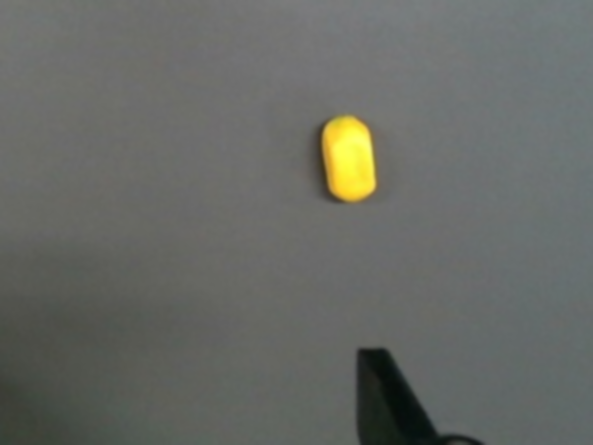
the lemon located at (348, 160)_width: 0.05 meters.
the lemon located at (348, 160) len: 0.08 meters.
